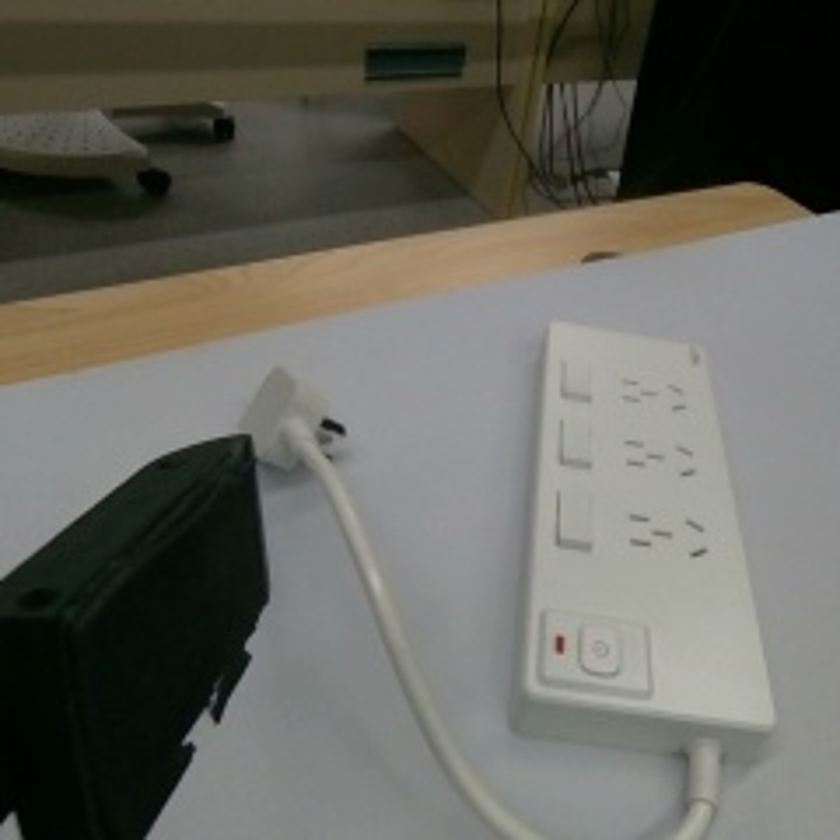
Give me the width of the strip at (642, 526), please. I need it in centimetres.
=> About 8.5 cm across.
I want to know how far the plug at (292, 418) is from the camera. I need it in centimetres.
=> 30.4 cm from the camera.
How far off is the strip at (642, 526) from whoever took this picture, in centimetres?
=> It's 30.4 cm away.
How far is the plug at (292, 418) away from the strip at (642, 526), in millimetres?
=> Straight line: 146 mm.
